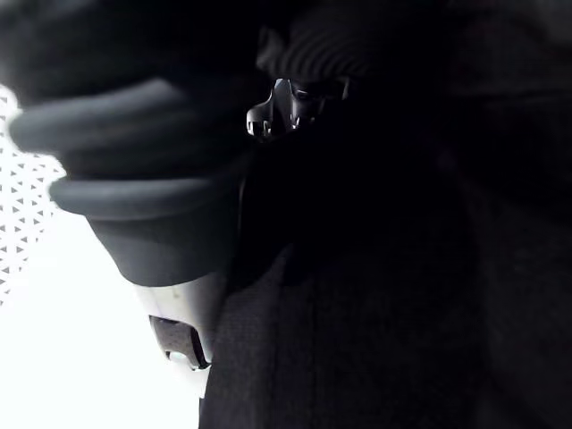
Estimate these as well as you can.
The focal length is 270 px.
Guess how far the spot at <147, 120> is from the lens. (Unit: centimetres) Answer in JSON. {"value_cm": 3.8}
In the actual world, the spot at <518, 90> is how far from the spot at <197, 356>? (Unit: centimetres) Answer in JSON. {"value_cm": 10.5}
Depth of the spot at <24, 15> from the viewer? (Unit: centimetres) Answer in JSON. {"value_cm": 3.3}
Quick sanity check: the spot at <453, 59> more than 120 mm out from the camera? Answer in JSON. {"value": false}
